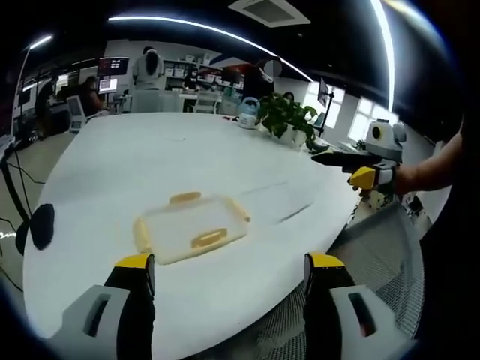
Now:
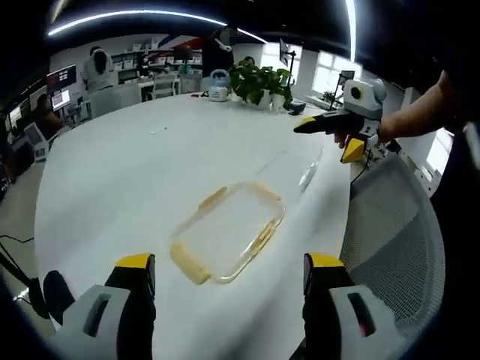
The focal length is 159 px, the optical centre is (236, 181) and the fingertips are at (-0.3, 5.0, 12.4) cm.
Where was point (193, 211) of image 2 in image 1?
[164, 204]
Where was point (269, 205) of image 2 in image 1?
[234, 220]
